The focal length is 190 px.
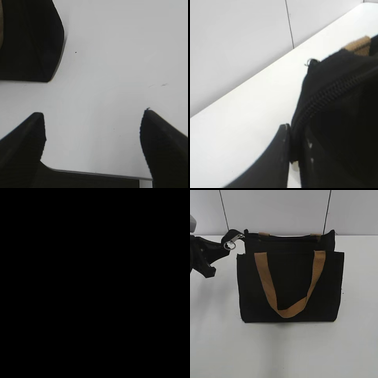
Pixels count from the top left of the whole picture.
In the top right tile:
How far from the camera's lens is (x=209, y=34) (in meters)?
0.413

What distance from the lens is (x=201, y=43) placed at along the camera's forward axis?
16.08 inches

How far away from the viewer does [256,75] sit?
421mm

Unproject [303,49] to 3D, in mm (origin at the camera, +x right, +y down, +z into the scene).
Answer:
(47, -111, 470)

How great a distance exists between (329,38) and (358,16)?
14.0 centimetres

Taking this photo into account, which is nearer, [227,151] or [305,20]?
[227,151]

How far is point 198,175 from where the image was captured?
276 mm

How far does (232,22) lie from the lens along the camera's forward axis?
43.8 cm

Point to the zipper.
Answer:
(342, 88)

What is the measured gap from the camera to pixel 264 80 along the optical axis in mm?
404

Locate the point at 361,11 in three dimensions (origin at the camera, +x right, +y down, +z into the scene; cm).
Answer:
(23.6, -25.1, 57.1)

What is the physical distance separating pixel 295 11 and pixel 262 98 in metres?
0.291

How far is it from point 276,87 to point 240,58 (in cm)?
15.2

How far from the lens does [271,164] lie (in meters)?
0.077

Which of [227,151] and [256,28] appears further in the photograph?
[256,28]

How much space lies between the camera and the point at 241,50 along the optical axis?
1.568 feet

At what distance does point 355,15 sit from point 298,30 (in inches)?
6.91
